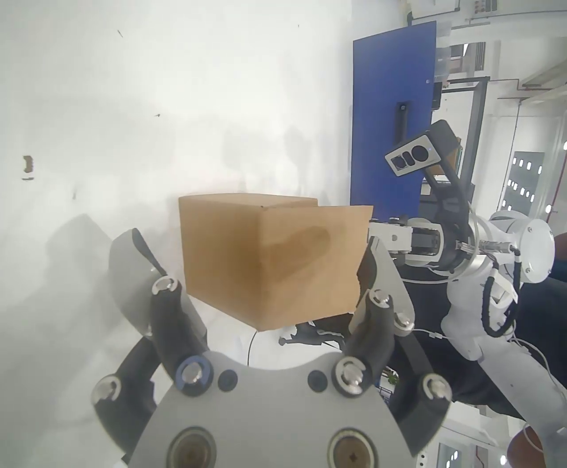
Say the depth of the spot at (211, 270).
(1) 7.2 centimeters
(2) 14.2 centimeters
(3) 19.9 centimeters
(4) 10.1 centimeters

(2) 14.2 centimeters

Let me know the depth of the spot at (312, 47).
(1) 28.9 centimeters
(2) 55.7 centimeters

(1) 28.9 centimeters

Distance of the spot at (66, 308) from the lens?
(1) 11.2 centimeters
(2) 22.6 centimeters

(1) 11.2 centimeters

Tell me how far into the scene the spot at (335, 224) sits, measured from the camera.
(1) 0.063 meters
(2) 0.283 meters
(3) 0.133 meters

(3) 0.133 meters

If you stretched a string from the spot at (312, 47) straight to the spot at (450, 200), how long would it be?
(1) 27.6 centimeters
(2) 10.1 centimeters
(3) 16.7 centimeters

(1) 27.6 centimeters

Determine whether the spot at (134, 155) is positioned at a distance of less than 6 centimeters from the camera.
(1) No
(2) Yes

(1) No

